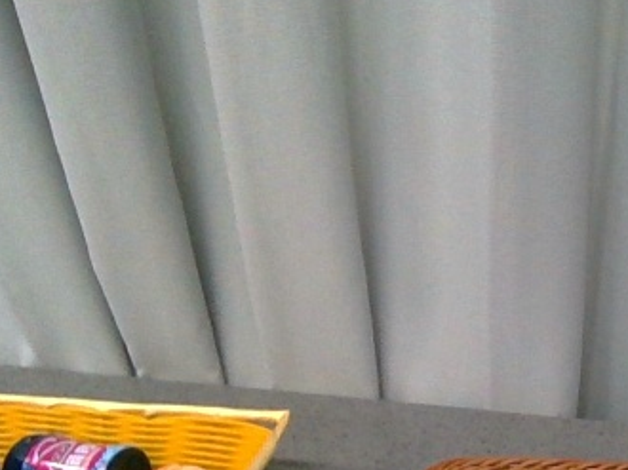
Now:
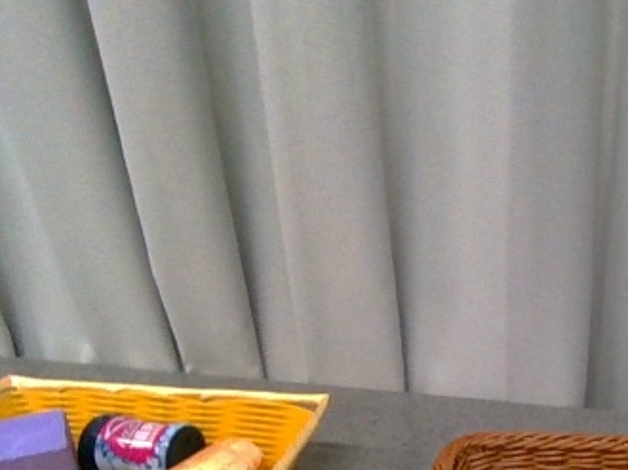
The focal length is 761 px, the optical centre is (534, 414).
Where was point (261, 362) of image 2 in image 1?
[220, 366]
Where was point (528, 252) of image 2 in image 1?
[514, 248]
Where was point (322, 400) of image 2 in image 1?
[282, 417]
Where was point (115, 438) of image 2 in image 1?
[44, 463]
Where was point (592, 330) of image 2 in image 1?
[586, 332]
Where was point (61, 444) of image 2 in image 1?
out of view
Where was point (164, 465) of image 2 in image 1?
out of view
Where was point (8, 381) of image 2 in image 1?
out of view
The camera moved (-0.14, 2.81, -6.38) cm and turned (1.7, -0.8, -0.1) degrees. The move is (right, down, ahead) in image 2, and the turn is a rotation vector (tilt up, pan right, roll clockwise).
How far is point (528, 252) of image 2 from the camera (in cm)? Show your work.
In image 1: (514, 248)
Lens distortion: small
Corrected for the turn = (514, 248) rotated by (-1.7, 0.8, 0.1) degrees = (525, 272)
Shift in y = 272 − 252 = 20 px
Pixels from centre = 272 − 414 = -142 px
Depth = (focal length × move down − pixels from centre × move ahead) / shift = (761 × 2.81 − (-142) × (-6.38)) / 20 = (2138.41 − 905.96) / 20 = 1232.45 / 20 = 61.6 cm
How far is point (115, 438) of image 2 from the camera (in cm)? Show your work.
In image 1: (44, 463)
Lens distortion: small
Corrected for the turn = (44, 463) rotated by (-1.7, 0.8, 0.1) degrees = (58, 484)
Shift in x = 58 − 115 = -57 px
Pixels from centre = 58 − 534 = -476 px
Depth = (focal length × move right − pixels from centre × move ahead) / shift = (761 × (-0.14) − (-476) × (-6.38)) / (-57) = (-106.54 − 3036.88) / (-57) = -3143.42 / (-57) = 55.1 cm
